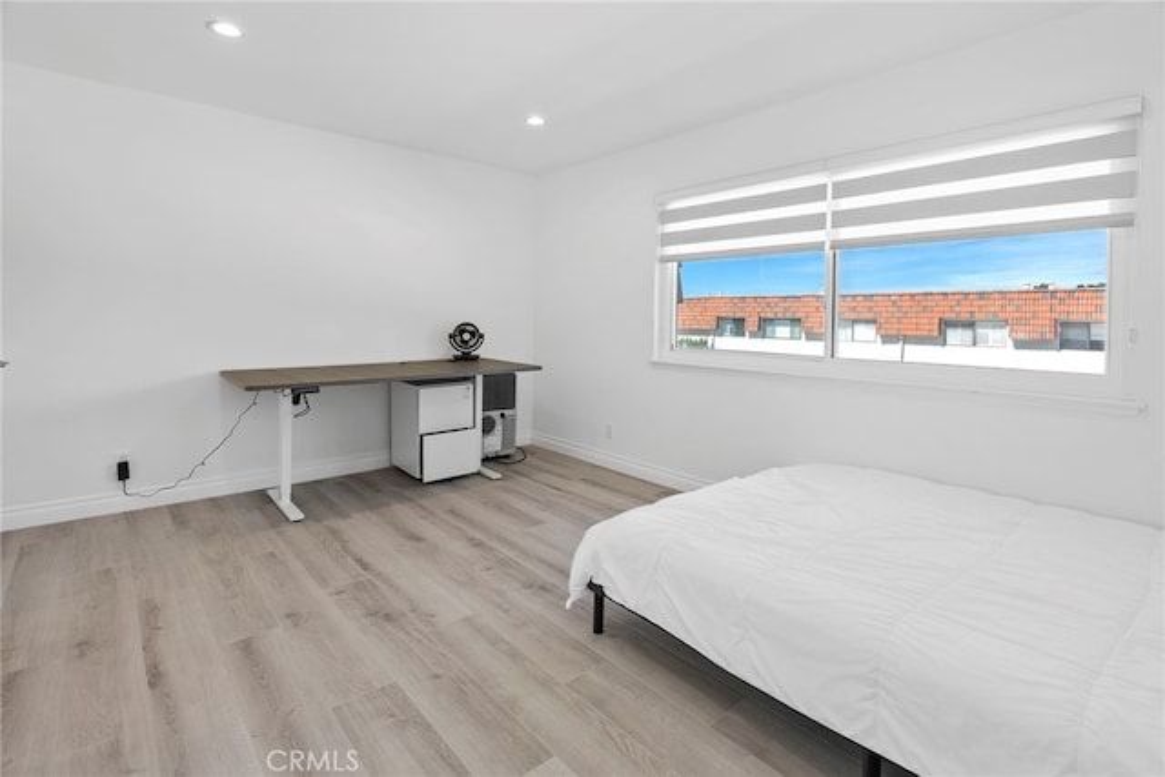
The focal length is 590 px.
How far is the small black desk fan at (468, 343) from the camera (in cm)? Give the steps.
Endpoints: (466, 321), (466, 360)
Physical size: about 31.8 cm
Size in pixels = 360 - 321 = 39 px
Distance = focal length * physical size / size in pixels = 590 * 31.8 / 39 = 481.1 cm
